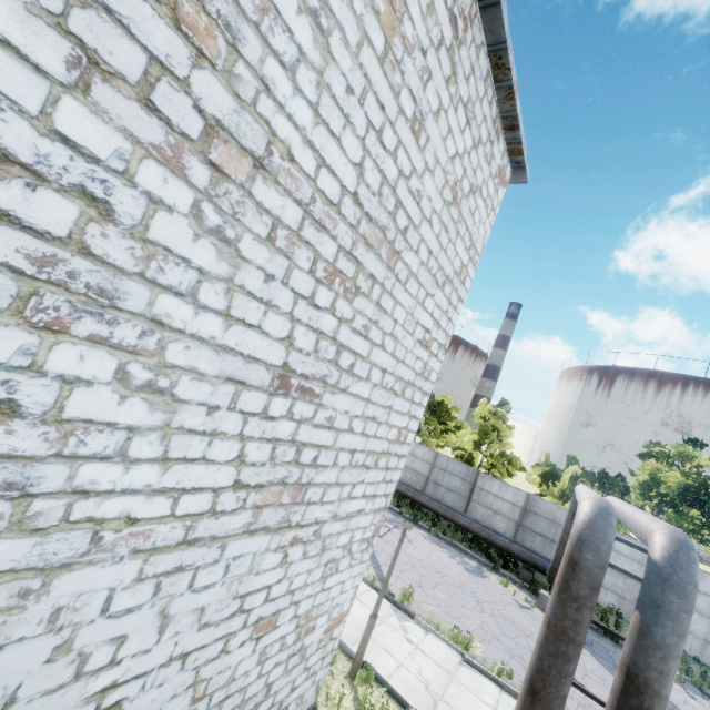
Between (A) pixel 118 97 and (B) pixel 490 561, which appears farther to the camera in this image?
(B) pixel 490 561

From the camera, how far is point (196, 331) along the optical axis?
2.82 meters

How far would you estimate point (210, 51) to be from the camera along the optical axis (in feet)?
7.83

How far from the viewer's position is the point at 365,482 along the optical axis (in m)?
5.82

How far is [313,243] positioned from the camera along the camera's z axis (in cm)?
357

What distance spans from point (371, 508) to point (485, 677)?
6.86 metres

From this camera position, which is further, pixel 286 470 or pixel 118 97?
pixel 286 470

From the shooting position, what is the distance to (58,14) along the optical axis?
1.80 metres

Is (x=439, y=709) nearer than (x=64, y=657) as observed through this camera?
No

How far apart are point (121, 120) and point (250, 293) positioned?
141 centimetres

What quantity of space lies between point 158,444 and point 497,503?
22.4m

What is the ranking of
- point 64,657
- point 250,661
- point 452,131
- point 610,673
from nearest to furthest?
point 64,657 → point 250,661 → point 452,131 → point 610,673

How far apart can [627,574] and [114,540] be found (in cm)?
790

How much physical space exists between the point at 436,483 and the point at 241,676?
2049 centimetres

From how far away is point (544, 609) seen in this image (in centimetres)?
1450

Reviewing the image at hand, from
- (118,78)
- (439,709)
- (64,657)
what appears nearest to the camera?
(118,78)

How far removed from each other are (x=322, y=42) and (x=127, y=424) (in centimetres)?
351

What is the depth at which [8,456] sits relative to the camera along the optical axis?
2092 millimetres

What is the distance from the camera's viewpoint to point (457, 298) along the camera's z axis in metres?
6.93

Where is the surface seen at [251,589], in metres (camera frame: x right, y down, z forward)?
(-1.23, 2.77, 4.20)

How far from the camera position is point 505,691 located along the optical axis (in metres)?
8.79

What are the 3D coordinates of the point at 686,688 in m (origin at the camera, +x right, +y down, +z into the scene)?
(11.66, 11.74, 12.50)

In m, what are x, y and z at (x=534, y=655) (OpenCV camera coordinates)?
(2.87, 4.80, 5.68)
